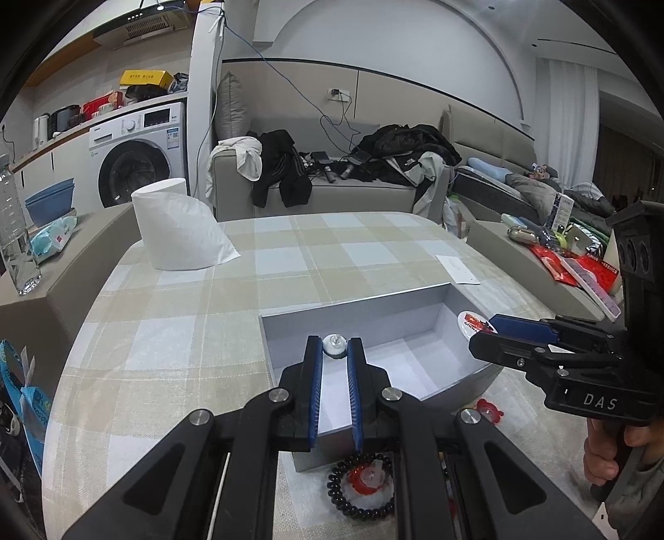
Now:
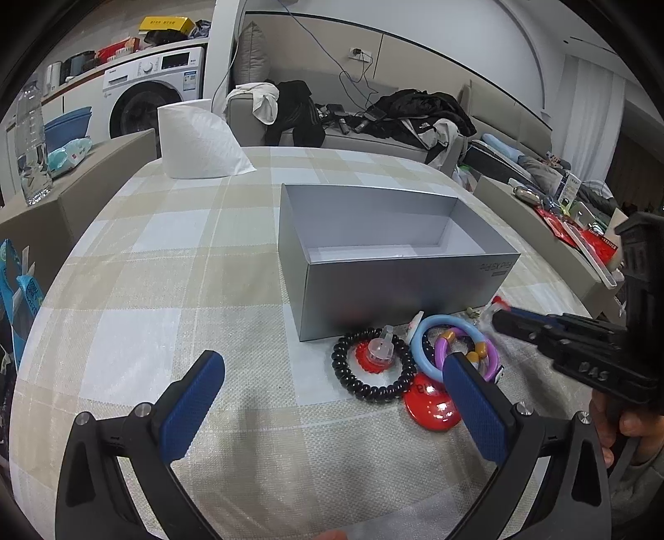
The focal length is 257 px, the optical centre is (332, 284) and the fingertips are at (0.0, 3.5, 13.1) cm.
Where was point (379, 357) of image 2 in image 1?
[372, 486]
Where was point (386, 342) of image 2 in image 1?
[377, 470]
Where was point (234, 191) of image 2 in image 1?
[219, 289]
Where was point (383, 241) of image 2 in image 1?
[375, 341]
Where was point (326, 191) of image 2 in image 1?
[305, 315]
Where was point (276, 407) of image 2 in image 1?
[281, 530]
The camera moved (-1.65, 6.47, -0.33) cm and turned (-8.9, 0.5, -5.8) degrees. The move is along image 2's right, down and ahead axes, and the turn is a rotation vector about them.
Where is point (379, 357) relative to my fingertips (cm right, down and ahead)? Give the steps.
Match in image 1: (372, 486)
Lens distortion: too large to triangulate
Depth ~ 14.5 cm
Right of the camera ~ 2.8 cm
Down from the camera ~ 4.3 cm
Offset = (right, down, depth) - fingertips = (2.8, 4.3, 14.5) - (0.0, 3.5, 13.1) = (2.8, 0.8, 1.4) cm
Between the fingers? maybe
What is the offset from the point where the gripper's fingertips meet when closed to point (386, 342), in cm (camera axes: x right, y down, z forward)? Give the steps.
Match in image 1: (377, 470)
Lens distortion: too large to triangulate
Depth ~ 14.9 cm
Right of the camera ~ 3.2 cm
Down from the camera ~ 3.5 cm
Offset = (right, down, depth) - fingertips = (3.2, 3.5, 14.9) - (0.0, 3.5, 13.1) = (3.2, 0.0, 1.8) cm
Between the fingers? no
